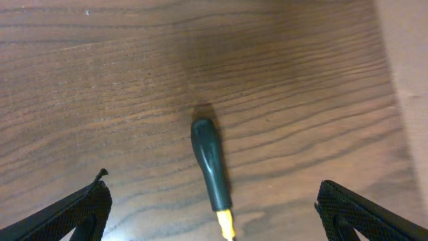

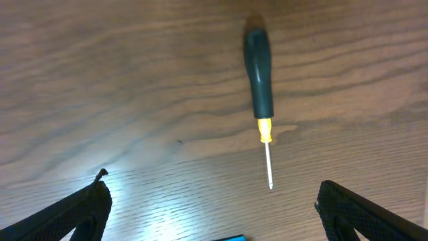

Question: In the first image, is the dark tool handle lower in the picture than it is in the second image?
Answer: yes

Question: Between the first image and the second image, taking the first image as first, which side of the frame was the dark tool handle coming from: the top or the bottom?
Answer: the bottom

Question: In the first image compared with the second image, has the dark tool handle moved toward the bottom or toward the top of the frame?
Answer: toward the bottom

